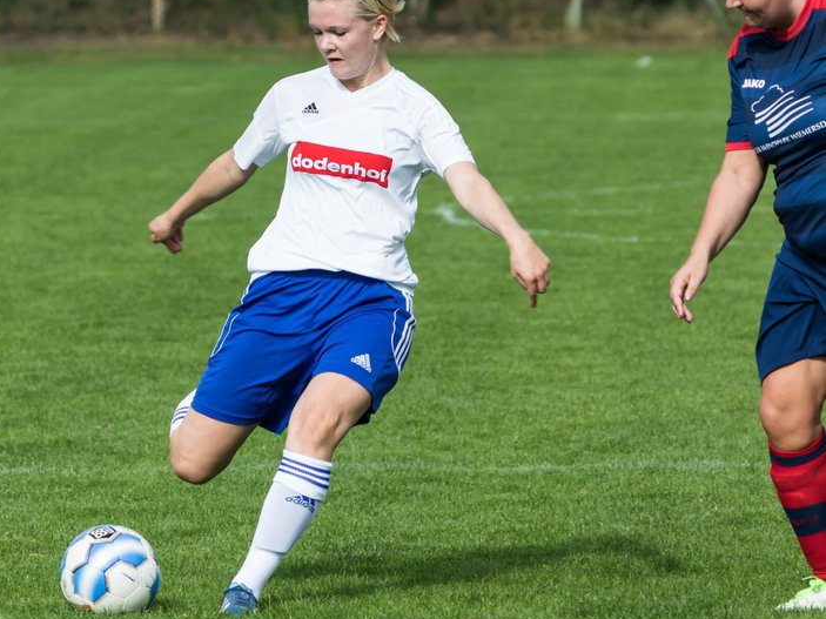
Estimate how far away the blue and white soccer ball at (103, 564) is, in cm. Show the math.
Endpoints: (59, 571), (160, 571)
Physical size ~ 28.4 cm
Size in the image = 160 - 59 = 101 px
Focal length ~ 4340 px
Depth = focal length * physical size / size in the image = 4340 * 28.4 / 101 = 1220.4 cm
